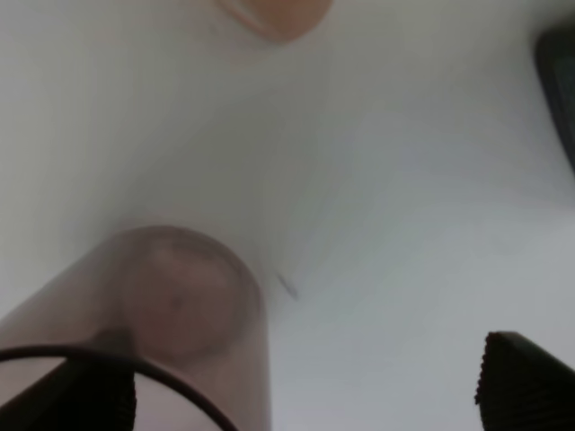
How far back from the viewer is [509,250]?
7.18 inches

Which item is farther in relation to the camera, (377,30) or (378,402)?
(378,402)

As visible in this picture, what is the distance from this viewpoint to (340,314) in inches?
7.29

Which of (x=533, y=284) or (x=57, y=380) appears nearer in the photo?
(x=57, y=380)

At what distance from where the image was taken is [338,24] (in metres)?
0.166

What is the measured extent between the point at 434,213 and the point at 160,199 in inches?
3.50

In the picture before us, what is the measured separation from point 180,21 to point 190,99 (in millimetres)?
23

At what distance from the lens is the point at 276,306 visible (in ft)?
0.603

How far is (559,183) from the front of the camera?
0.178 metres

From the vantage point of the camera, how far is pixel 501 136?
0.174 m

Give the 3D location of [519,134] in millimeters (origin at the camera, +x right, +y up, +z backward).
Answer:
(74, 25, -174)

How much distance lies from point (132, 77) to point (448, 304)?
0.414 feet

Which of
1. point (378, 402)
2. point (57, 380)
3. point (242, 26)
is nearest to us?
point (57, 380)

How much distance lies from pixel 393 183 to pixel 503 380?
0.272 feet

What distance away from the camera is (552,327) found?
189 millimetres

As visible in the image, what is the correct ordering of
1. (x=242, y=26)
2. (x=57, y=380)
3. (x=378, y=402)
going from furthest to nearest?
(x=378, y=402) > (x=242, y=26) > (x=57, y=380)

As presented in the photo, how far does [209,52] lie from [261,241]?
6.1 centimetres

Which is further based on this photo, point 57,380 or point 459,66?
point 459,66

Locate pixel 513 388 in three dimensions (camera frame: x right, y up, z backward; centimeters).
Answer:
(4.1, -3.2, -10.1)

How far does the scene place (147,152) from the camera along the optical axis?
172 mm

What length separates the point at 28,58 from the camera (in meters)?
0.165

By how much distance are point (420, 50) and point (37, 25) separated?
0.378 ft

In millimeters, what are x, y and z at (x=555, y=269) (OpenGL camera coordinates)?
(90, -19, -184)
